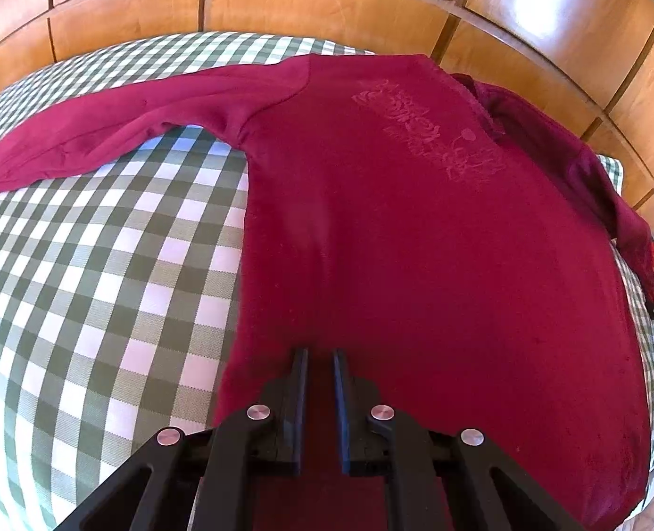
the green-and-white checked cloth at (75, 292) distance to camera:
9.9 cm
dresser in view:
false
